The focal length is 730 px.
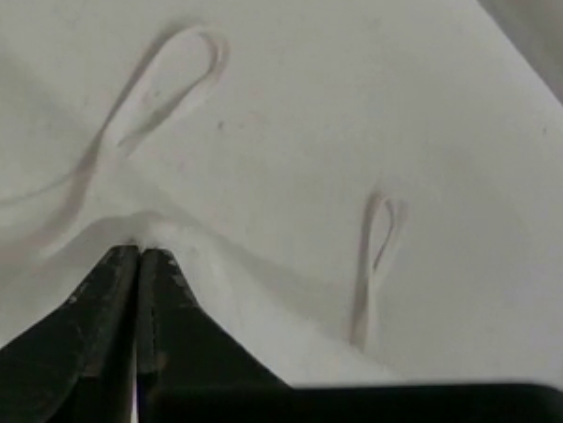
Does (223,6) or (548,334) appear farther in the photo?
(548,334)

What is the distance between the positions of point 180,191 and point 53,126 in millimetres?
70

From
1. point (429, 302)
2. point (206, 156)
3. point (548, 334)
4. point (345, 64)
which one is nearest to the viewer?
point (206, 156)

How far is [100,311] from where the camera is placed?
0.104m

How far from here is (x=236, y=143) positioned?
350 millimetres

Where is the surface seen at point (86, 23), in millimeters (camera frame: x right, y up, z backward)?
(-80, 77, -288)

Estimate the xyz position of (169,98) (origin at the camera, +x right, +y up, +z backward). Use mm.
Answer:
(-50, 50, -320)

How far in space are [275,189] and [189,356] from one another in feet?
0.928

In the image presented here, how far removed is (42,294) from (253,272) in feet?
0.432

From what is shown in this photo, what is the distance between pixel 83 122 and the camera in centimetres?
28.7

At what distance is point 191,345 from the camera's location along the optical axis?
9.3 cm

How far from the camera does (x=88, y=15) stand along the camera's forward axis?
0.948ft

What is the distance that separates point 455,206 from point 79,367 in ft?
1.424

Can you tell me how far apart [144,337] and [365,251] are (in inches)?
13.17

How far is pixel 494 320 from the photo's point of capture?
53.0 centimetres

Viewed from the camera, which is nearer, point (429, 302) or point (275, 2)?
point (275, 2)

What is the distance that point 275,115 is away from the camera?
1.219 ft

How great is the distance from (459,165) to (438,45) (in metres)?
0.079

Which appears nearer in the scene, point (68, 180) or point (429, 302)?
point (68, 180)

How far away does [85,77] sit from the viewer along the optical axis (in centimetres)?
28.8

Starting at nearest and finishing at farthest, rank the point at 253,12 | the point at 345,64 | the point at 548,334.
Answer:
the point at 253,12, the point at 345,64, the point at 548,334

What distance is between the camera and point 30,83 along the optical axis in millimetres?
269

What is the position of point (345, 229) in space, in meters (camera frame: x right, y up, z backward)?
(0.033, -0.009, -0.410)
